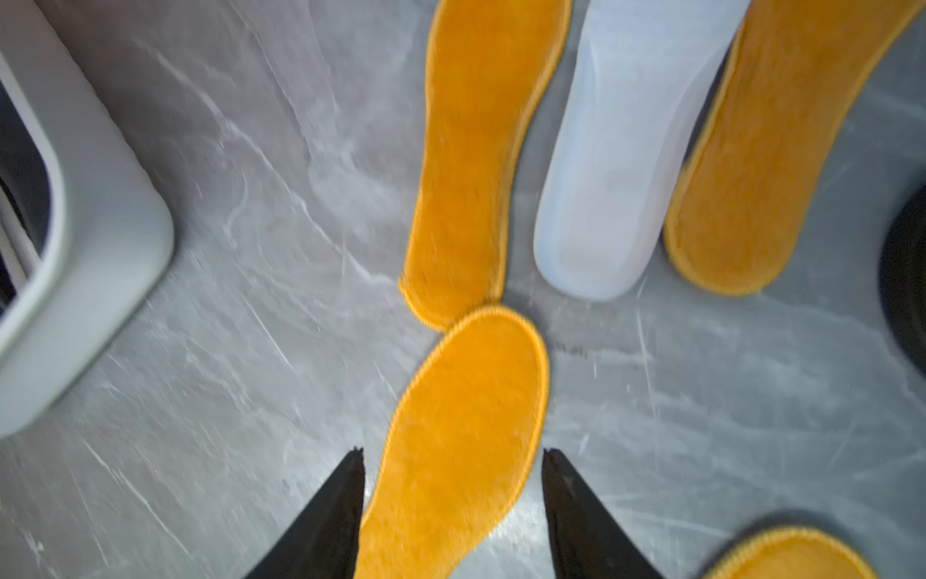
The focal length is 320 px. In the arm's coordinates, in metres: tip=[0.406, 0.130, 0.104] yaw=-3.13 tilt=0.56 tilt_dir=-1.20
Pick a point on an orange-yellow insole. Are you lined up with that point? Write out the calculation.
Orange-yellow insole: at (468, 420)
Where the gripper would land: (489, 390)
Gap right in the image ≈ -0.012 m
Gap up in the image ≈ -0.017 m
Image right, in the arm's axes = (cos(yaw), sin(yaw)) = (cos(-3.13), sin(-3.13)) = (-1.000, -0.012)
Image up, in the arm's axes = (-sin(yaw), cos(yaw)) = (0.012, -1.000)
Move = gap right × image right + gap up × image up = -0.012 × (-1.000, -0.012) + (-0.017) × (0.012, -1.000) = (0.012, 0.017) m
Goal = tip + move = (0.406, 0.130) + (0.012, 0.017) = (0.418, 0.147) m
Distance to move = √(0.012² + 0.017²) = 0.021 m
Lined up (within 0.02 m)? 0.021 ≥ 0.02, so no
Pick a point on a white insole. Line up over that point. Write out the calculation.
White insole: at (651, 45)
Where the gripper would land: (489, 390)
Gap right in the image ≈ 0.084 m
Gap up in the image ≈ 0.170 m
Image right, in the arm's axes = (cos(yaw), sin(yaw)) = (cos(-3.13), sin(-3.13)) = (-1.000, -0.012)
Image up, in the arm's axes = (-sin(yaw), cos(yaw)) = (0.012, -1.000)
Move = gap right × image right + gap up × image up = 0.084 × (-1.000, -0.012) + 0.170 × (0.012, -1.000) = (-0.082, -0.171) m
Goal = tip + move = (0.406, 0.130) + (-0.082, -0.171) = (0.324, -0.041) m
Distance to move = √((-0.082)² + (-0.171)²) = 0.190 m
Lined up before the move (within 0.02 m)? 0.190 ≥ 0.02, so no
